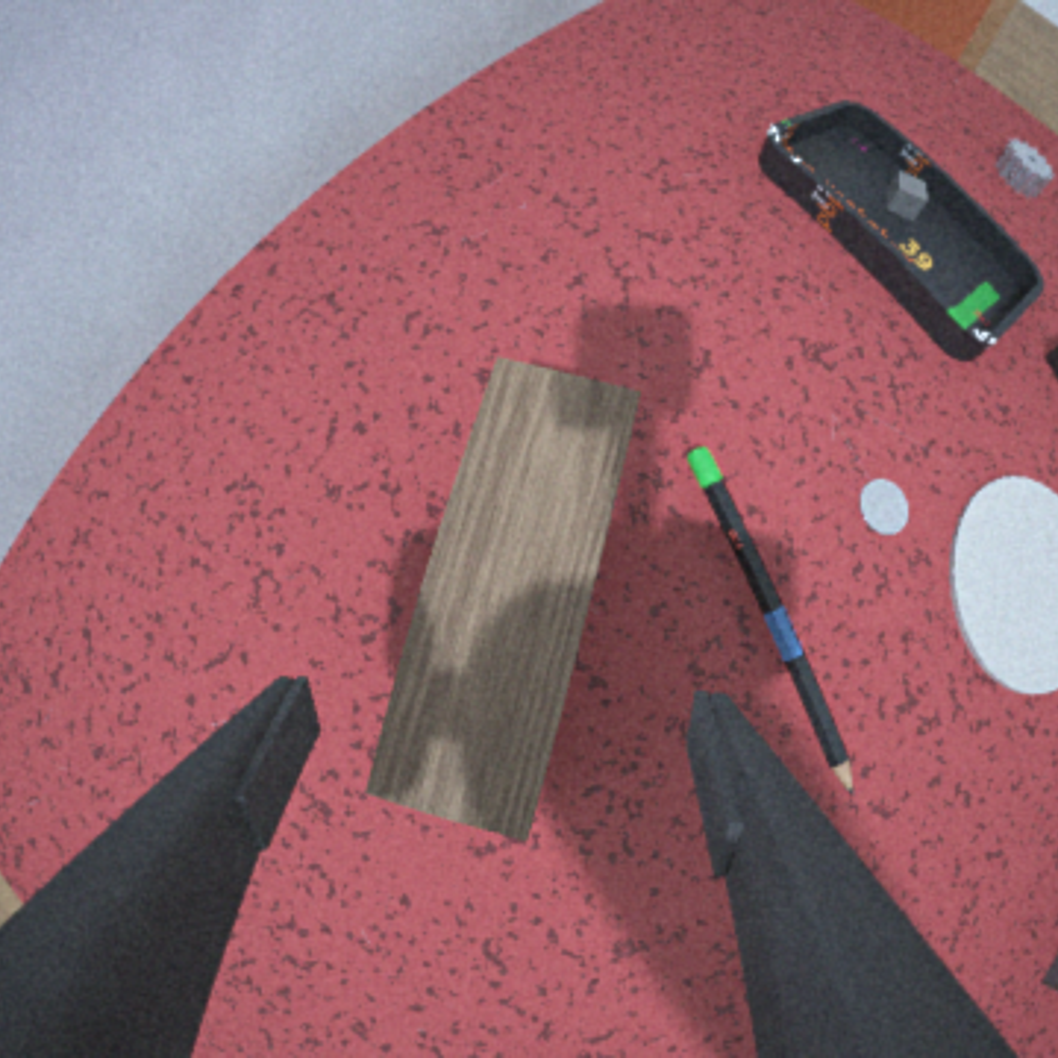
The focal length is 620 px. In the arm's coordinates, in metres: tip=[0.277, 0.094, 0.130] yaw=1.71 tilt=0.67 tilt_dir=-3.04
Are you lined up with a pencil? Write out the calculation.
Pencil: pixel (774, 612)
Going straight down, the gripper lands at: (512, 707)
Offset right in the image ≈ 0.091 m
Offset up in the image ≈ 0.032 m
Image right, in the arm's axes = (cos(yaw), sin(yaw)) = (cos(1.71), sin(1.71)) = (-0.139, 0.990)
Image up, in the arm's axes = (-sin(yaw), cos(yaw)) = (-0.990, -0.139)
Move = offset right · image right + offset up · image up = 0.091 · (-0.139, 0.990) + 0.032 · (-0.990, -0.139) = (-0.044, 0.086) m
Goal = tip + move = (0.277, 0.094) + (-0.044, 0.086) = (0.233, 0.180) m
Length of the move = √((-0.044)² + 0.086²) = 0.097 m
Lined up (within 0.02 m)? 0.097 ≥ 0.02, so no
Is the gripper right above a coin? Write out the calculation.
Coin: pixel (883, 506)
Going straight down, the gripper lands at: (512, 707)
Offset right in the image ≈ 0.148 m
Offset up in the image ≈ 0.076 m
Image right, in the arm's axes = (cos(yaw), sin(yaw)) = (cos(1.71), sin(1.71)) = (-0.139, 0.990)
Image up, in the arm's axes = (-sin(yaw), cos(yaw)) = (-0.990, -0.139)
Move = offset right · image right + offset up · image up = 0.148 · (-0.139, 0.990) + 0.076 · (-0.990, -0.139) = (-0.096, 0.136) m
Goal = tip + move = (0.277, 0.094) + (-0.096, 0.136) = (0.181, 0.230) m
Length of the move = √((-0.096)² + 0.136²) = 0.166 m
Lined up (within 0.02 m)? 0.166 ≥ 0.02, so no
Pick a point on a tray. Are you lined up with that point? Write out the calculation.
Tray: pixel (930, 239)
Going straight down, the gripper lands at: (512, 707)
Offset right in the image ≈ 0.216 m
Offset up in the image ≈ 0.236 m
Image right, in the arm's axes = (cos(yaw), sin(yaw)) = (cos(1.71), sin(1.71)) = (-0.139, 0.990)
Image up, in the arm's axes = (-sin(yaw), cos(yaw)) = (-0.990, -0.139)
Move = offset right · image right + offset up · image up = 0.216 · (-0.139, 0.990) + 0.236 · (-0.990, -0.139) = (-0.264, 0.181) m
Goal = tip + move = (0.277, 0.094) + (-0.264, 0.181) = (0.013, 0.275) m
Length of the move = √((-0.264)² + 0.181²) = 0.320 m
Lined up (within 0.02 m)? 0.320 ≥ 0.02, so no
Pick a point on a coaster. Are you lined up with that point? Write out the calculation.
Coaster: pixel (1024, 586)
Going straight down, the gripper lands at: (512, 707)
Offset right in the image ≈ 0.224 m
Offset up in the image ≈ 0.041 m
Image right, in the arm's axes = (cos(yaw), sin(yaw)) = (cos(1.71), sin(1.71)) = (-0.139, 0.990)
Image up, in the arm's axes = (-sin(yaw), cos(yaw)) = (-0.990, -0.139)
Move = offset right · image right + offset up · image up = 0.224 · (-0.139, 0.990) + 0.041 · (-0.990, -0.139) = (-0.072, 0.216) m
Goal = tip + move = (0.277, 0.094) + (-0.072, 0.216) = (0.205, 0.310) m
Length of the move = √((-0.072)² + 0.216²) = 0.228 m
Lined up (within 0.02 m)? 0.228 ≥ 0.02, so no
